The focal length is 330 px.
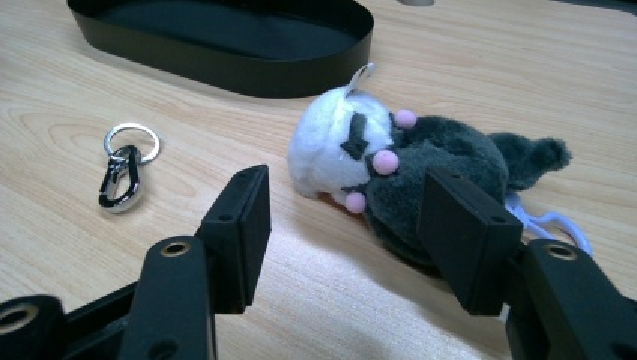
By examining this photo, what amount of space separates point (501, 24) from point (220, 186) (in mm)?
355

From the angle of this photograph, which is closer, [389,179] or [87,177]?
[389,179]

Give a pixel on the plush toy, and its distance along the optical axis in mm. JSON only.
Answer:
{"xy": [437, 150], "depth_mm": 134}

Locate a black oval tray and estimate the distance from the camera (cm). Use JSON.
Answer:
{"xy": [248, 77], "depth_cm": 23.4}

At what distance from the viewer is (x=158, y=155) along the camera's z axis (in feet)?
0.650

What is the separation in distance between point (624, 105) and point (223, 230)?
317mm

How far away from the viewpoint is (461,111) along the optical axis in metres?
0.236

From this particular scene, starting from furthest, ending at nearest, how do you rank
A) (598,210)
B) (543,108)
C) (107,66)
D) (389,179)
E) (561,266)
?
1. (107,66)
2. (543,108)
3. (598,210)
4. (389,179)
5. (561,266)

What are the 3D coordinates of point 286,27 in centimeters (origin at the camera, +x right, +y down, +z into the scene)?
(-3.1, -15.6, 33.1)

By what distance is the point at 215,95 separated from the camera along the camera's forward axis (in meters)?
0.245

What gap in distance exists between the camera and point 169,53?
0.252 meters

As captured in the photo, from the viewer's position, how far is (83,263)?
0.147 m

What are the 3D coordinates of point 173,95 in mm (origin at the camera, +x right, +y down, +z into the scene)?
(-108, -65, 244)

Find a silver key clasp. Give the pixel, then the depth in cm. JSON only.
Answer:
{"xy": [120, 176], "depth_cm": 18.0}

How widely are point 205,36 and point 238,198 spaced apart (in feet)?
0.928

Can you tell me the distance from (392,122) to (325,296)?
0.269 ft

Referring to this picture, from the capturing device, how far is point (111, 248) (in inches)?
6.02

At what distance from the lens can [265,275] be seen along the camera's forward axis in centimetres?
14.5

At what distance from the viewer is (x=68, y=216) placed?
0.542 ft

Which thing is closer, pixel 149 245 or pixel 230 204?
pixel 230 204
